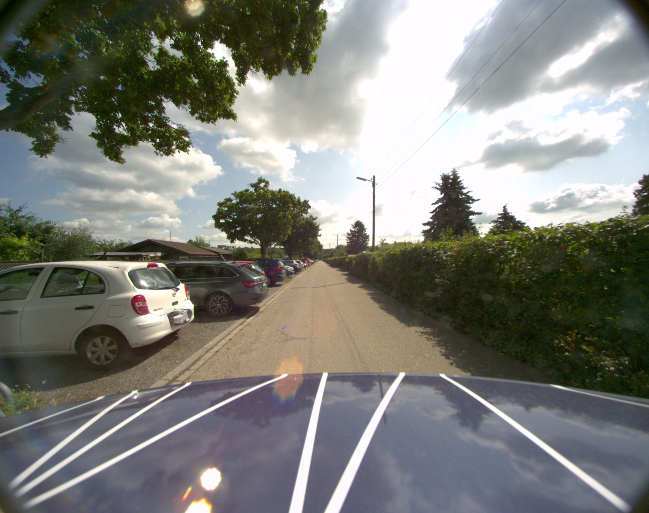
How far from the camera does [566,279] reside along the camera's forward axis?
8.74 ft

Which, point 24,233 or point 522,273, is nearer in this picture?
point 522,273

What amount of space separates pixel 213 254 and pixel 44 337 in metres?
20.6

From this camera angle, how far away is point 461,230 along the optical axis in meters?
28.0

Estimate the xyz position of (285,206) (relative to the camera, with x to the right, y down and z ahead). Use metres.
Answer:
(-2.57, -3.36, 14.55)

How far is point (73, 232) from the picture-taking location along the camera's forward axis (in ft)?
46.4

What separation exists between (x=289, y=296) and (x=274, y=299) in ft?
2.93

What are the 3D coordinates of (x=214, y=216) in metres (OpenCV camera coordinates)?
(-7.09, -2.69, 14.55)

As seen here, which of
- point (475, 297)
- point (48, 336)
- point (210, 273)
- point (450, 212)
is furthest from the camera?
point (450, 212)

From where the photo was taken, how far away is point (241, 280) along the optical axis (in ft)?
20.4

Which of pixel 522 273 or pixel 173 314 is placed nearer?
pixel 522 273

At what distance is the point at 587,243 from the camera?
8.50 feet

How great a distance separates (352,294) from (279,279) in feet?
14.6

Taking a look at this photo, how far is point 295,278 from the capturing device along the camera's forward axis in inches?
725

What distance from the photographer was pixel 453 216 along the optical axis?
2837cm

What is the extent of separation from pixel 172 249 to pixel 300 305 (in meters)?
14.8

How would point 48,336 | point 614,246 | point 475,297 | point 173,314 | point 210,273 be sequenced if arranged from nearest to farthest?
point 614,246 → point 48,336 → point 173,314 → point 475,297 → point 210,273

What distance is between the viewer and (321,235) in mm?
29717

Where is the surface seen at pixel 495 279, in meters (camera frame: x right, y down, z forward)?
(3.17, 0.38, 4.25)

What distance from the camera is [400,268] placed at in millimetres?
7869

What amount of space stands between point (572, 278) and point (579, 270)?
0.20 m

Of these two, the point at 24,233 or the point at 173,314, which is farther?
the point at 24,233

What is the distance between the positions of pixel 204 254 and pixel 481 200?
1275 inches
